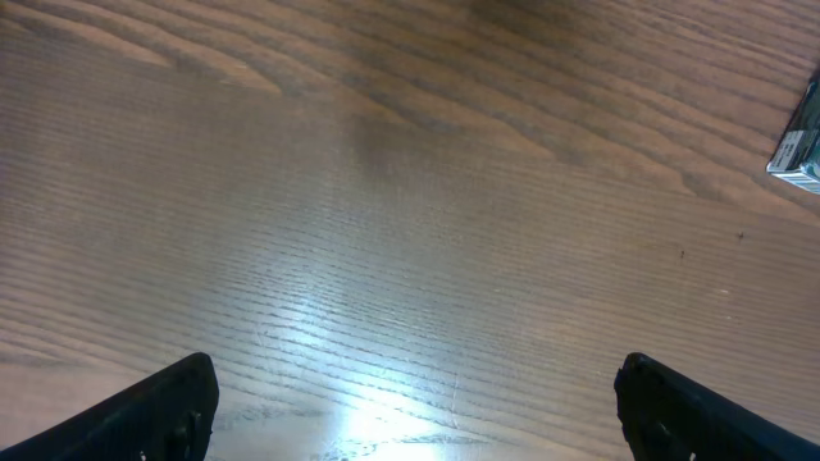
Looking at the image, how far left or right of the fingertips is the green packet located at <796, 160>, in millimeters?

Seen from the wrist camera, the green packet located at <796, 160> is offset from the fingertips by 222 mm right.

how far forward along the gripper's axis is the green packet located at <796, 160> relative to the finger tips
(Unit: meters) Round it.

In the gripper's forward direction, the gap from the tips to the green packet located at <796, 160> measures 0.16 m.

